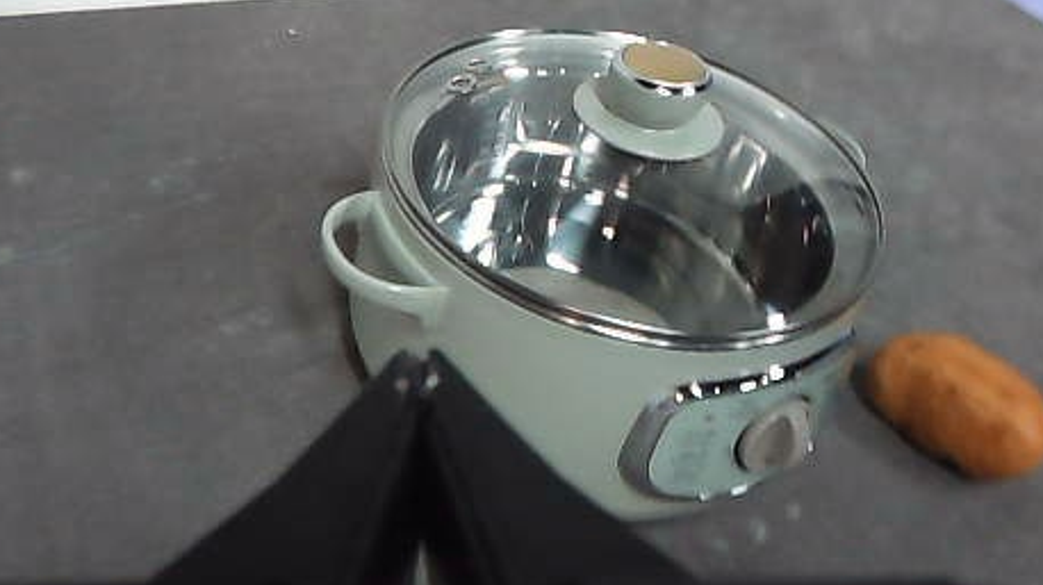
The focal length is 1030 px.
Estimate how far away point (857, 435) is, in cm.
56.2
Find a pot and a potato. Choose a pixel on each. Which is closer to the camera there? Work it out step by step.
Pot: pixel (584, 358), depth ≈ 41.0 cm
Potato: pixel (964, 406), depth ≈ 53.7 cm
Depths: 41.0 < 53.7
Closer to the camera: pot
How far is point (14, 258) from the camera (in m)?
0.577
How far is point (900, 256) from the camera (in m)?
0.691
